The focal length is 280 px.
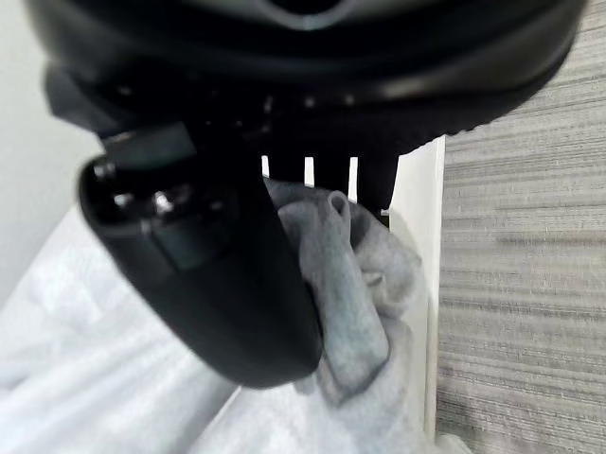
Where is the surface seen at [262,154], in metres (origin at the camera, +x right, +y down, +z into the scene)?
(-0.011, -0.023, 0.079)

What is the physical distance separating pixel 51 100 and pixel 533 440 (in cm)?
78.5

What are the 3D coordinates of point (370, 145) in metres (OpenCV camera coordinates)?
(0.020, -0.027, 0.083)

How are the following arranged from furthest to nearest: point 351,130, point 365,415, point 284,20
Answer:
1. point 365,415
2. point 351,130
3. point 284,20

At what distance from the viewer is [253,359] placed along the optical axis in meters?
0.074

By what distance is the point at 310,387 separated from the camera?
0.309 feet

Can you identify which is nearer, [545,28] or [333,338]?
[545,28]

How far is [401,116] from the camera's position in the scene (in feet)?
0.214

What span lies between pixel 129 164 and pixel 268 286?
3.7 centimetres

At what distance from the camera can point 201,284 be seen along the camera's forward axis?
62 mm

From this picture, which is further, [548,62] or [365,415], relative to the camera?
[365,415]

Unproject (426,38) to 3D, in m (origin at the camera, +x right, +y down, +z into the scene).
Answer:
(0.022, -0.036, 0.051)

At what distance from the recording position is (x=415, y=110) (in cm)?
6.3

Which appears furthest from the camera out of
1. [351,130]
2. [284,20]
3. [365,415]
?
[365,415]

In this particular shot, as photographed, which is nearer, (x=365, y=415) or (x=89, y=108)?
(x=89, y=108)

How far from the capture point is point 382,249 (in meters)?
0.092

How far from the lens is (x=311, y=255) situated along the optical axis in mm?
80

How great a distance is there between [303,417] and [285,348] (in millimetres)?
55

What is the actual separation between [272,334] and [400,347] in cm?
4.1

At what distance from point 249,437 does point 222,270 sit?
10.4 centimetres

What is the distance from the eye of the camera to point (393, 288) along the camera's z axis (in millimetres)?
91

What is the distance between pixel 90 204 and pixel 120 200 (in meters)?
0.014

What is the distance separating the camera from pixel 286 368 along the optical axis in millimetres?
77
